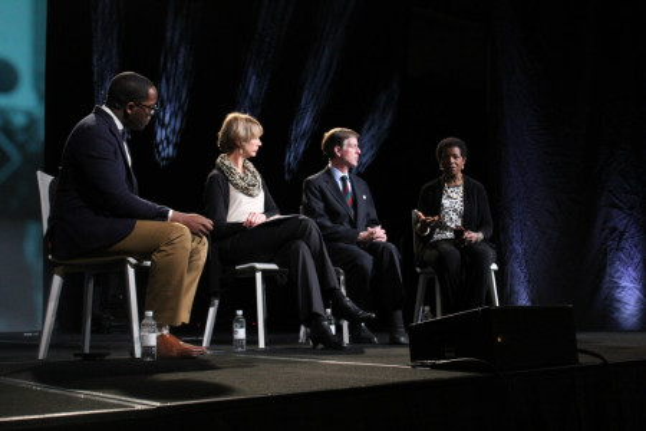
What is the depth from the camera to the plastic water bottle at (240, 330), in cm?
279.3
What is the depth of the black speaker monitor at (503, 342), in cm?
153.9
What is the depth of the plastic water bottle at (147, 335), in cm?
225.6
